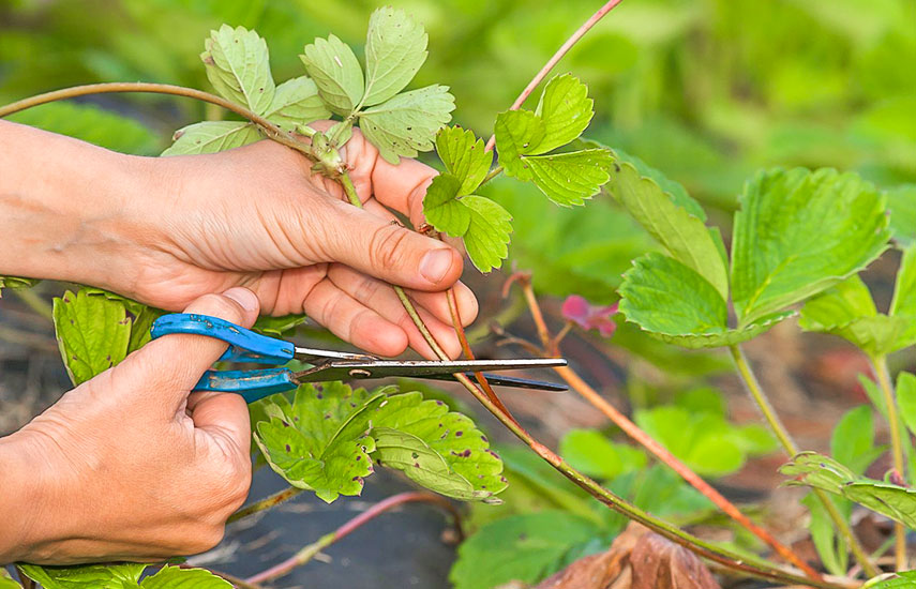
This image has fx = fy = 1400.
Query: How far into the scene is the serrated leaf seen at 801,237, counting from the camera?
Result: Approx. 587 mm.
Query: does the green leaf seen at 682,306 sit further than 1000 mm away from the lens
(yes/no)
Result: No.
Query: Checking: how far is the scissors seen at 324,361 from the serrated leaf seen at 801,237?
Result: Approx. 209 mm.
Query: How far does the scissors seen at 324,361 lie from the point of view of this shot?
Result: Approx. 530 mm.
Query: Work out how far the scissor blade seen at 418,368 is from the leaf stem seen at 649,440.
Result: Approx. 104 mm.
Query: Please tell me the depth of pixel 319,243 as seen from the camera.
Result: Approx. 525 mm.
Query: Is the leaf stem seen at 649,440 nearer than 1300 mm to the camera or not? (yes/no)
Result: Yes.
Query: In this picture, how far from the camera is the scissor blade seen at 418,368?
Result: Approx. 514 mm.
